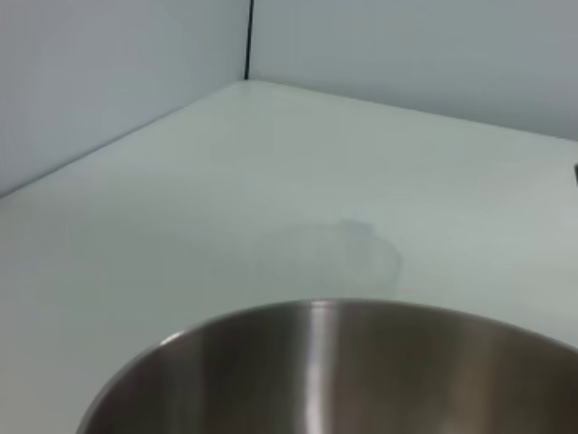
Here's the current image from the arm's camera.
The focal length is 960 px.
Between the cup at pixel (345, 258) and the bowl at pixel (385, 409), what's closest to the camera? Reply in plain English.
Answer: It looks like the bowl is nearer.
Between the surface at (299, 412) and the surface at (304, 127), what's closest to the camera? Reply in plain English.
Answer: It looks like the surface at (299, 412) is nearer.
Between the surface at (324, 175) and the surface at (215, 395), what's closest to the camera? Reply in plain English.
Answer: It looks like the surface at (215, 395) is nearer.
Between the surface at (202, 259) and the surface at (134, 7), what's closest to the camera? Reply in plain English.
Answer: It looks like the surface at (202, 259) is nearer.
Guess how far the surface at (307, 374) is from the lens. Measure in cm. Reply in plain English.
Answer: I'd estimate 41.5 cm.
